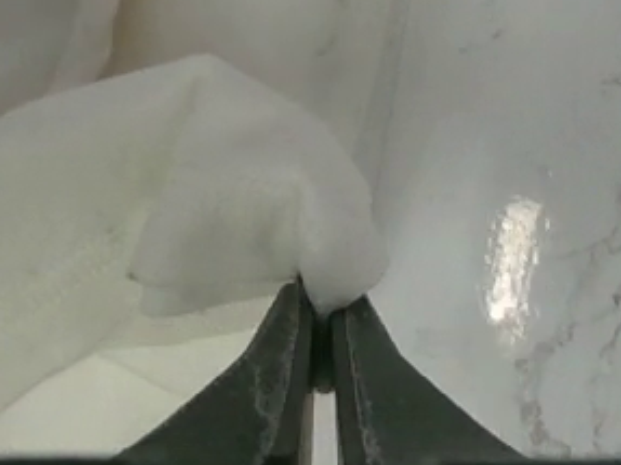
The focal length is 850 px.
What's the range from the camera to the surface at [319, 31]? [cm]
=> about 25.9cm
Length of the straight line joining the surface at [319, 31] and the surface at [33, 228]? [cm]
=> about 12.8cm
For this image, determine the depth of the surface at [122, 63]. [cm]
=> about 26.6cm
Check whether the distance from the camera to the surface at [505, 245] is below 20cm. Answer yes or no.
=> no
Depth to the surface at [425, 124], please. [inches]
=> about 10.3in
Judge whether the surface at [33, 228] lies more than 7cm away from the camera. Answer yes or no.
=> yes
